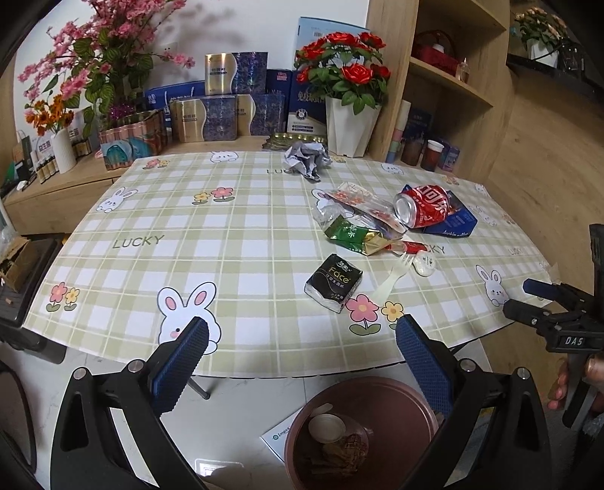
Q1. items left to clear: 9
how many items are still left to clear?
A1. 9 items

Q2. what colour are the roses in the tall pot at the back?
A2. Red

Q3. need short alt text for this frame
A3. A gripper faces a checked tablecloth with litter on it and a bin below.

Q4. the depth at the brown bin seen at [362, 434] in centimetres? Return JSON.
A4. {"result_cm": 43.1}

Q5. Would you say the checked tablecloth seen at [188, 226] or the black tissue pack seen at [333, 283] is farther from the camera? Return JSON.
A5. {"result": "checked tablecloth"}

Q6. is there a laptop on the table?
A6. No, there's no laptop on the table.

